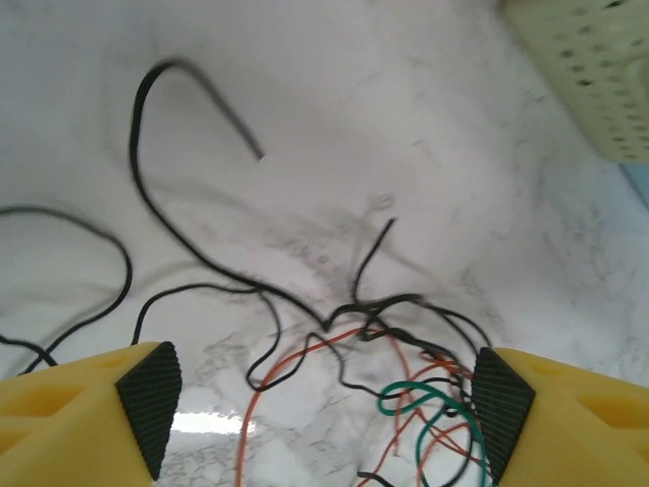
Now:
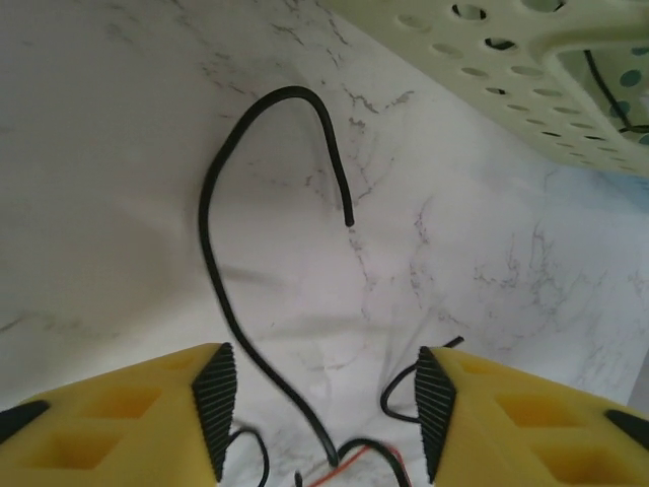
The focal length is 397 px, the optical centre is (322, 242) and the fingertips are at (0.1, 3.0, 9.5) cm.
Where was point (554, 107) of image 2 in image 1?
[623, 108]
